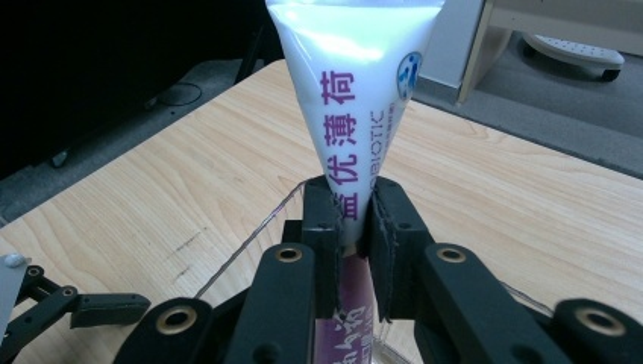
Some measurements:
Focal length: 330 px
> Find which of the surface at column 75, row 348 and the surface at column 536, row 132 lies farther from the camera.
That's the surface at column 536, row 132.
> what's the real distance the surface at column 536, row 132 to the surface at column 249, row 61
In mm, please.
My estimate is 1145 mm.
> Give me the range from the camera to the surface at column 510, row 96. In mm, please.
Estimated at 1372 mm.
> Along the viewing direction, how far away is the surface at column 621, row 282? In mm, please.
229 mm from the camera.
